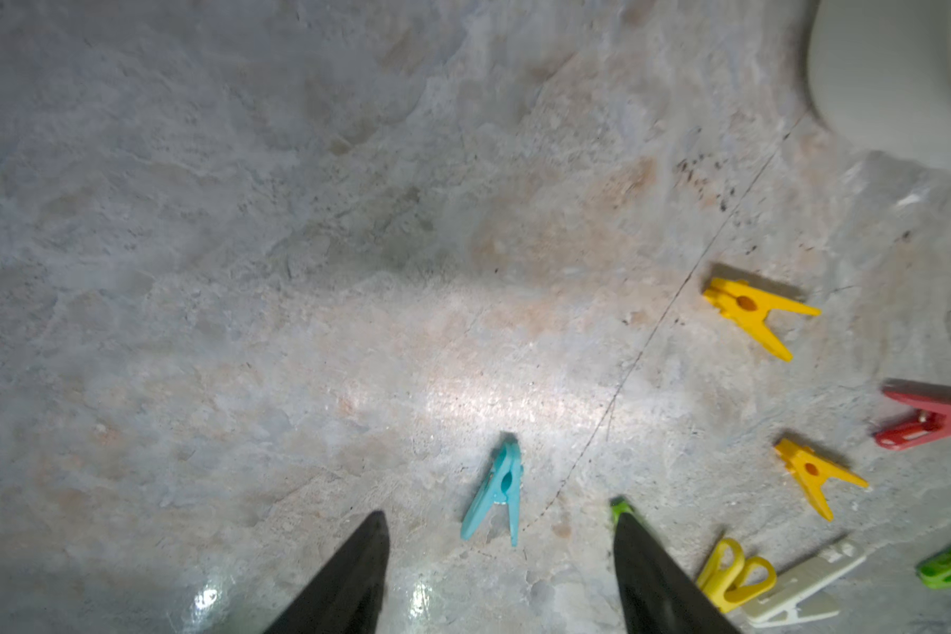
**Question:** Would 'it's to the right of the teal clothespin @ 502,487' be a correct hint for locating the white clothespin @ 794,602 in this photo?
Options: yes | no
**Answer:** yes

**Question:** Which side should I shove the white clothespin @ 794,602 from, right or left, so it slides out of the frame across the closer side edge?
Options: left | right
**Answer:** left

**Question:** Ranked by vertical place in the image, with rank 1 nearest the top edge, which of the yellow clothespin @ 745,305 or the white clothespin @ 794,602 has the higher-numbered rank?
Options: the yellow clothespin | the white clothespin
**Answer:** the white clothespin

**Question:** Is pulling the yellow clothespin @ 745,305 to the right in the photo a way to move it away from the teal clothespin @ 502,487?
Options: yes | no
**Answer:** yes

